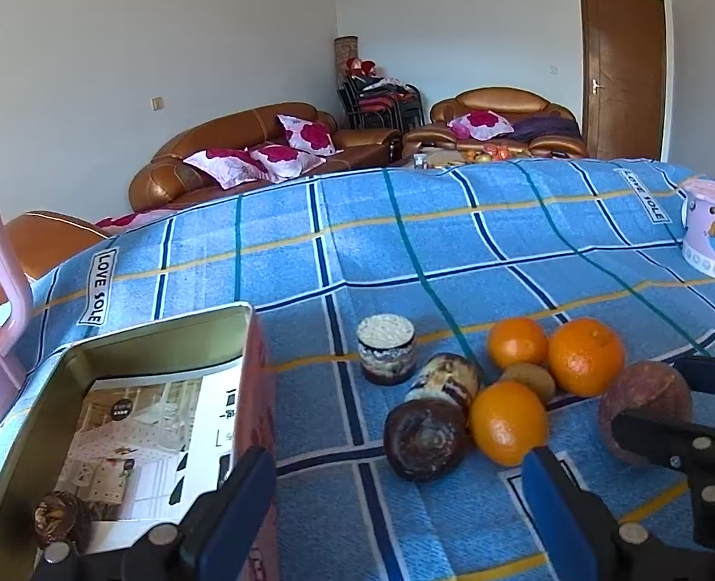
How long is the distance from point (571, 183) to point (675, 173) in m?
0.206

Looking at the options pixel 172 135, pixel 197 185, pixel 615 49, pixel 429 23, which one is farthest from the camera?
pixel 429 23

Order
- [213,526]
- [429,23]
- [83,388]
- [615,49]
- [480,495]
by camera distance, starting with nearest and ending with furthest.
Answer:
[213,526] → [480,495] → [83,388] → [615,49] → [429,23]

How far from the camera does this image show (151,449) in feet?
0.658

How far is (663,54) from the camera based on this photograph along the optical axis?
2.650 m

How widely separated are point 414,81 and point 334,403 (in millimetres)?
4376

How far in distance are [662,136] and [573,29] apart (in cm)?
143.1

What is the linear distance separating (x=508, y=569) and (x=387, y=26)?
4672 millimetres

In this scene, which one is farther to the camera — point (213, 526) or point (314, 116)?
point (314, 116)

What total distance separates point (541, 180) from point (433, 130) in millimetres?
3146

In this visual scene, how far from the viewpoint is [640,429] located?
12.3 centimetres

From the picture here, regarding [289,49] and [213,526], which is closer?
[213,526]

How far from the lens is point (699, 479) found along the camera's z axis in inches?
3.15

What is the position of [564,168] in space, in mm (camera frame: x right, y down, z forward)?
(241, -154, 421)

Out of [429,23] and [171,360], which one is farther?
[429,23]

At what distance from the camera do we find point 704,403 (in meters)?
0.165

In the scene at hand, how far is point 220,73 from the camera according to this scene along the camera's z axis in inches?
106.37

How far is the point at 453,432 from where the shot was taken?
16.1cm

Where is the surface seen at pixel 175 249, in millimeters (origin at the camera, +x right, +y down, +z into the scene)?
(-184, -46, 378)

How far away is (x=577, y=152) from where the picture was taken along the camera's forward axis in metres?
2.761

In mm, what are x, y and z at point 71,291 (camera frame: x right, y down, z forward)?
(-310, -12, 356)

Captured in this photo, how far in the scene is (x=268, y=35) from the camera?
3.044m

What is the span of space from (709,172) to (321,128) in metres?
3.369
